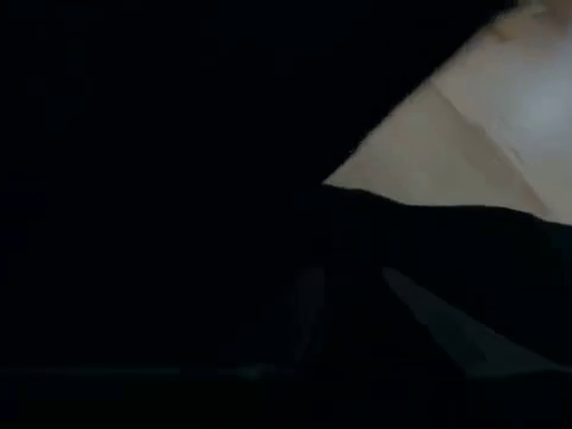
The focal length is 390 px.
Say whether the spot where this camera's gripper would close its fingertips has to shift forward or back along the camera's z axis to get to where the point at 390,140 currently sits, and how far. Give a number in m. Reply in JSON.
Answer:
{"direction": "forward", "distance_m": 0.118}

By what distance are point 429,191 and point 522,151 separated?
0.213 ft

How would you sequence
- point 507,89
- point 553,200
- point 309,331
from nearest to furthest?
point 309,331 < point 553,200 < point 507,89

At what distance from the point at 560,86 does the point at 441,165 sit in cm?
11.5

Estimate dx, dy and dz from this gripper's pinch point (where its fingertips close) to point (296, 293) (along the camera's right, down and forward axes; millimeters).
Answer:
(-16, -2, -22)

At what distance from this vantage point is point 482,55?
10.50 inches

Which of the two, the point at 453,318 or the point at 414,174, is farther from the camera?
the point at 414,174

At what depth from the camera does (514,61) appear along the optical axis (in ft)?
0.854

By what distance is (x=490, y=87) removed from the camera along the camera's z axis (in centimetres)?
24.7

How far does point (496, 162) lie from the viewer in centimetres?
20.9

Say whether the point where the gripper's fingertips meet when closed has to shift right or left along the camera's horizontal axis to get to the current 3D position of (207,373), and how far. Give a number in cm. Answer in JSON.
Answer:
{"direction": "left", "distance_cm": 2.6}

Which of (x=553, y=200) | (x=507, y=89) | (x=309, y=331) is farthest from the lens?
(x=507, y=89)

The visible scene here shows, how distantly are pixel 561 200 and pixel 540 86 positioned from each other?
97 mm

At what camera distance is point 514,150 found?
0.213 m

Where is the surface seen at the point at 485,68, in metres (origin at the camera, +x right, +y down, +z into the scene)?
(0.140, -0.102, 0.259)

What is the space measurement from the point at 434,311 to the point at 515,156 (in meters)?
0.178

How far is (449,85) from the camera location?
0.251 metres

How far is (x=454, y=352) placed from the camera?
0.060 m

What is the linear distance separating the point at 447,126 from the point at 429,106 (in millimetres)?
20

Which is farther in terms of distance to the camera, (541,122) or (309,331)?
(541,122)

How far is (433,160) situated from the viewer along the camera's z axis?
214mm

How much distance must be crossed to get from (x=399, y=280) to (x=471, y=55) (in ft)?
0.796

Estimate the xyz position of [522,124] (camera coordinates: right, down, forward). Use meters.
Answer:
(0.145, -0.055, 0.225)

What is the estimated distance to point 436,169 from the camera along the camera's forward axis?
0.210 m

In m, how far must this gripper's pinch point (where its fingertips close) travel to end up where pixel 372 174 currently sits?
0.116

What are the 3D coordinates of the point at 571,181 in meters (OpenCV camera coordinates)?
(0.155, -0.018, 0.197)

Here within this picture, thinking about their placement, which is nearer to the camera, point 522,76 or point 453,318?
point 453,318
